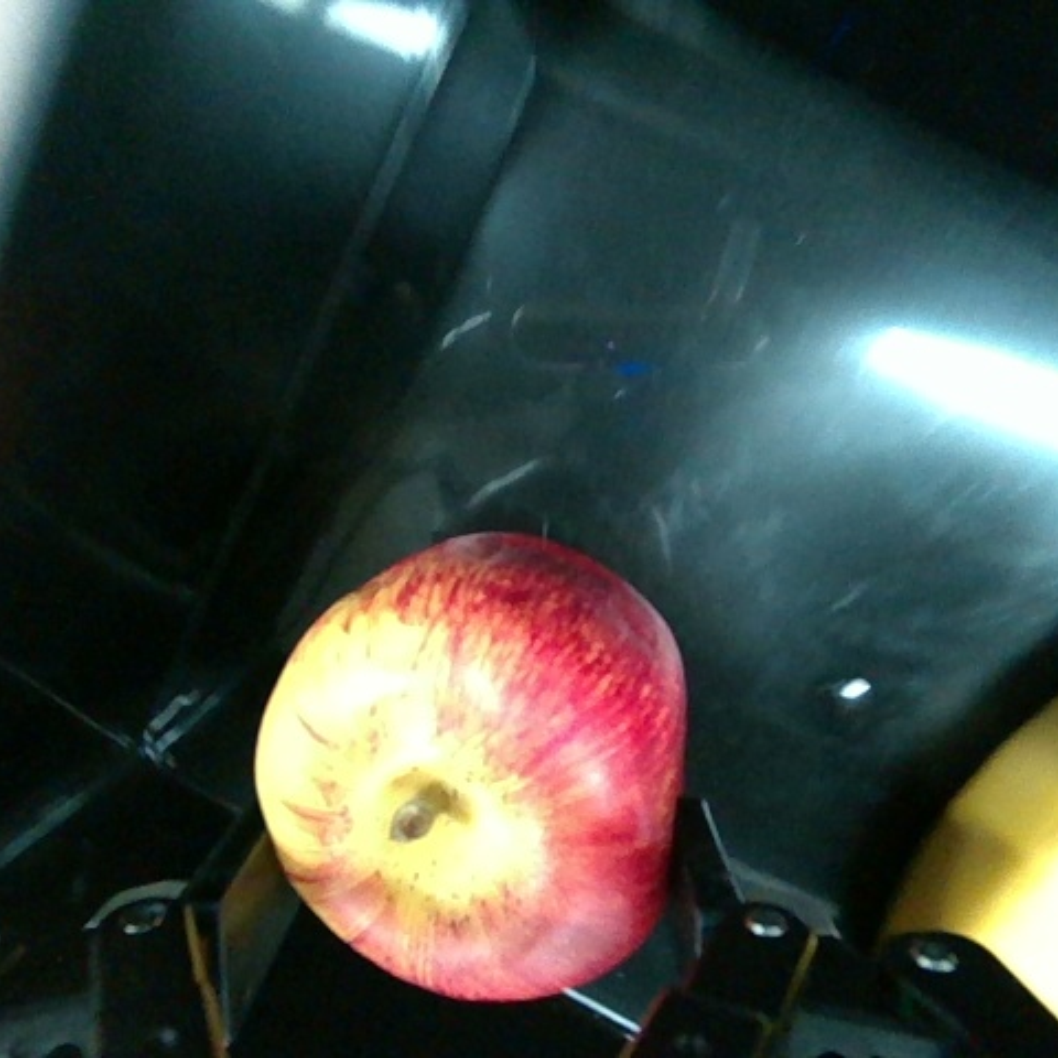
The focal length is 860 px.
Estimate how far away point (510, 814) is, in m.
0.119
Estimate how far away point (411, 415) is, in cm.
20.0
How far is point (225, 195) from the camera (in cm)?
15.3
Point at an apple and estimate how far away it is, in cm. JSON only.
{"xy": [472, 728], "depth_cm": 11.7}
